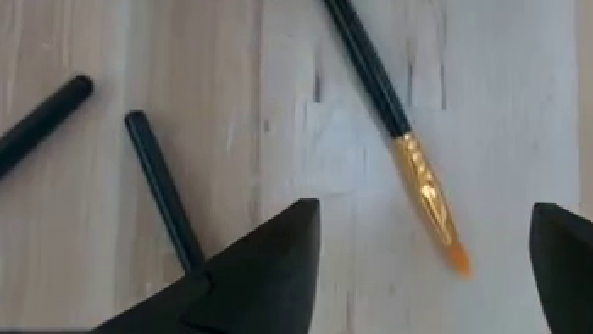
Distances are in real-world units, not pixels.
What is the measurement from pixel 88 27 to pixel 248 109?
1.77 inches

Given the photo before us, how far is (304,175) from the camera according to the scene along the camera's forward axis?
15.1 centimetres

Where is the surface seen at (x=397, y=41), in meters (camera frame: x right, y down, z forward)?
(0.029, -0.036, 0.155)

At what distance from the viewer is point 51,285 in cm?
14.5

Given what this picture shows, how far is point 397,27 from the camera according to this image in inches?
6.10

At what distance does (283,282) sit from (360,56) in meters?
0.09

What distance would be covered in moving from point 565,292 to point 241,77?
0.10 m

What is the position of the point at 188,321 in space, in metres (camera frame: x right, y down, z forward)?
(-0.011, 0.017, 0.064)

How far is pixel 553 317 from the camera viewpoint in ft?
0.30

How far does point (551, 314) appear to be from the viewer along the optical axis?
0.09 metres

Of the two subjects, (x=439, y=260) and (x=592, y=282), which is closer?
(x=592, y=282)

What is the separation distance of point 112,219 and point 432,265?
86 millimetres

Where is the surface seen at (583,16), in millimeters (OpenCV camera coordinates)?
(91, -48, 161)

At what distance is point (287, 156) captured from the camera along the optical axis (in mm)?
151

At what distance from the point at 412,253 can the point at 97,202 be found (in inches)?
3.29

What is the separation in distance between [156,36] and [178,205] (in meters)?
0.04

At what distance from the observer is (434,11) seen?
15.6cm

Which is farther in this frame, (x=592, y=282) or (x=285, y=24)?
(x=285, y=24)

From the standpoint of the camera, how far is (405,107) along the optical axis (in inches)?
6.09

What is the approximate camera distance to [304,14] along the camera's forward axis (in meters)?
0.15
